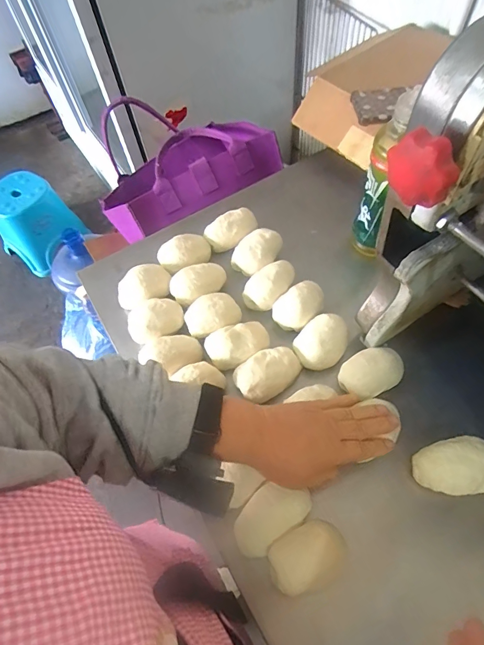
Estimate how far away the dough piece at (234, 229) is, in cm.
60.5
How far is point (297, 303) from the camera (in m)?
0.517
